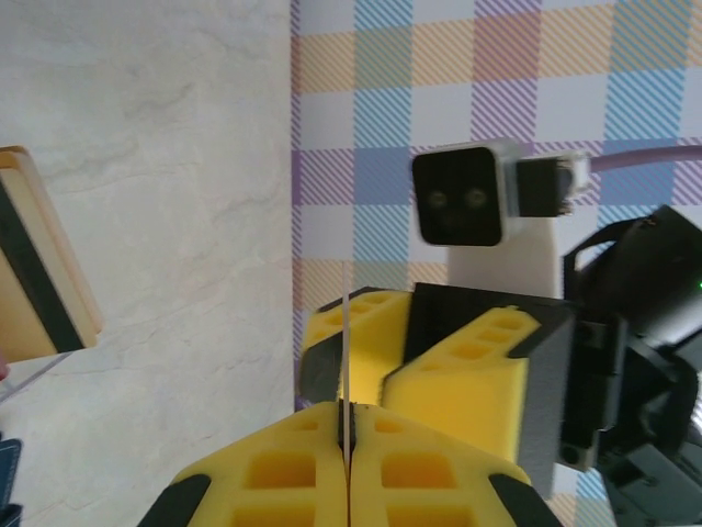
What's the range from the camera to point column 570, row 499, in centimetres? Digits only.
66.7
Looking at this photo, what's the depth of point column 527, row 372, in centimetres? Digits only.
11.4
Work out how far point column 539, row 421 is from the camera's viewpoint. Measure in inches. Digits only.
4.8
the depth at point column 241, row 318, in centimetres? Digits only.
49.8
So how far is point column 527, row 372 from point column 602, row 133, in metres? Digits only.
0.602
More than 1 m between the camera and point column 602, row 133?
No
